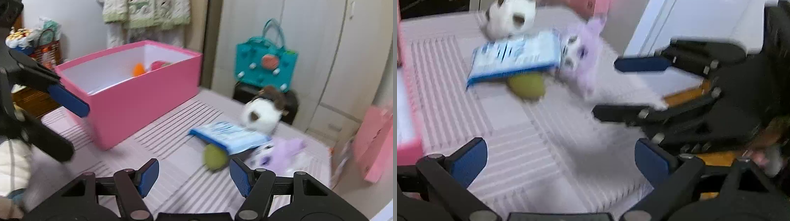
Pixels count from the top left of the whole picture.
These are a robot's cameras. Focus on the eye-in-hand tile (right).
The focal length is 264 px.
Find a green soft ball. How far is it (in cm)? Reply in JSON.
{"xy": [528, 87], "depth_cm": 34.0}
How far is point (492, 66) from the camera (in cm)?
33.7
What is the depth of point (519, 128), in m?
0.314
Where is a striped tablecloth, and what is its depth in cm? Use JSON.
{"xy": [528, 144], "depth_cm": 29.8}
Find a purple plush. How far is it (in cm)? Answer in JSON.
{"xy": [582, 54], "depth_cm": 36.3}
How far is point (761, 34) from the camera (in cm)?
124.3
